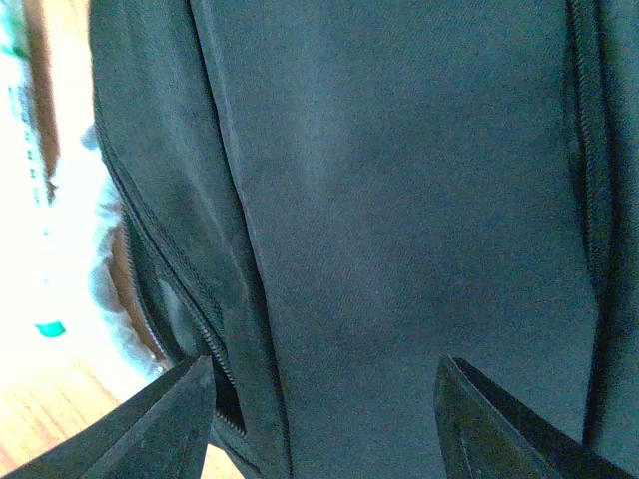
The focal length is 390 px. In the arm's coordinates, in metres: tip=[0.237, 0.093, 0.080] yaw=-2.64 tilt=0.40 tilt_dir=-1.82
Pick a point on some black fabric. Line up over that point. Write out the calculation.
Black fabric: at (355, 167)
Spot straight below the gripper: (301, 335)
Gap right in the image ≈ 0.017 m
Gap up in the image ≈ 0.051 m
Image right, in the arm's axes = (cos(yaw), sin(yaw)) = (cos(-2.64), sin(-2.64)) = (-0.877, -0.481)
Image up, in the arm's axes = (-sin(yaw), cos(yaw)) = (0.481, -0.877)
Move = gap right × image right + gap up × image up = 0.017 × (-0.877, -0.481) + 0.051 × (0.481, -0.877) = (0.010, -0.053) m
Goal = tip + move = (0.237, 0.093) + (0.010, -0.053) = (0.247, 0.040) m
Length of the move = √(0.010² + (-0.053)²) = 0.054 m
Lined up before moving (within 0.02 m)? 0.054 ≥ 0.02, so no
